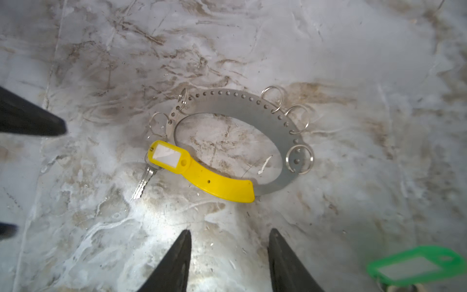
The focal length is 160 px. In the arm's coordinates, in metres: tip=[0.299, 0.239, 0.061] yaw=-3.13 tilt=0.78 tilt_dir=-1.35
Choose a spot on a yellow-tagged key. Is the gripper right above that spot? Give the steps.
Yellow-tagged key: pixel (169, 156)
Spot straight below the gripper: (238, 224)
Offset right in the image ≈ -0.065 m
Offset up in the image ≈ 0.056 m
Image right, in the arm's axes = (cos(yaw), sin(yaw)) = (cos(-3.13), sin(-3.13)) = (-1.000, -0.012)
Image up, in the arm's axes = (-sin(yaw), cos(yaw)) = (0.012, -1.000)
Move = offset right * image right + offset up * image up = -0.065 * (-1.000, -0.012) + 0.056 * (0.012, -1.000) = (0.066, -0.055) m
Target = tip + move = (0.299, 0.239) + (0.066, -0.055) = (0.365, 0.184) m
Distance to move = sqrt(0.066^2 + (-0.055)^2) = 0.086 m
Lined up (within 0.02 m)? 0.086 >= 0.02, so no
